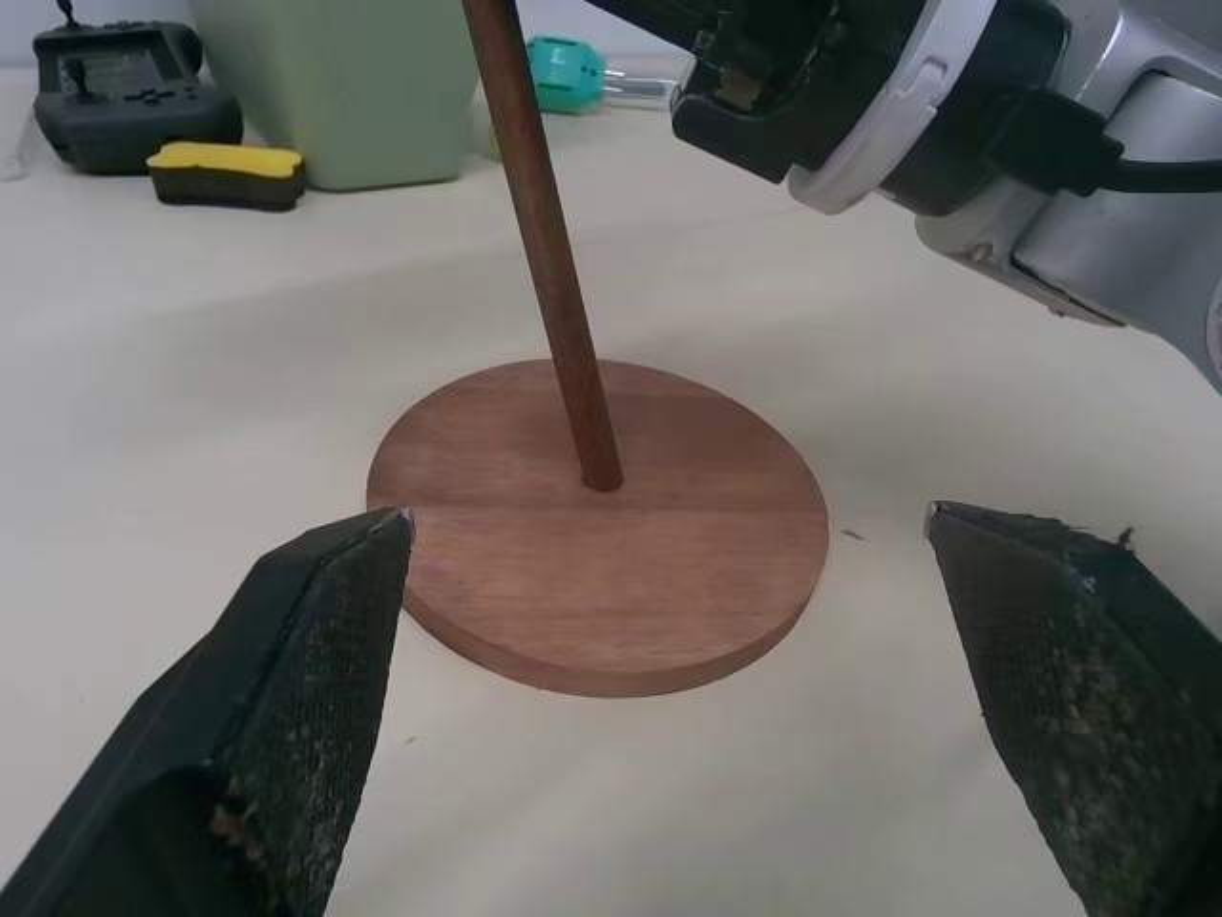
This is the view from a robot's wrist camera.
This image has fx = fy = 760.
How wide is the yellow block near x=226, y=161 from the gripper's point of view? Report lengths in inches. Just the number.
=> 1.3
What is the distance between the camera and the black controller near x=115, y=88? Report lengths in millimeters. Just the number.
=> 407
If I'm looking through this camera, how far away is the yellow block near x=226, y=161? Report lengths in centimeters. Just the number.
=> 38.2
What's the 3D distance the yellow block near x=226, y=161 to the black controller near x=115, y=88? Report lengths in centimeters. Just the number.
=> 9.3
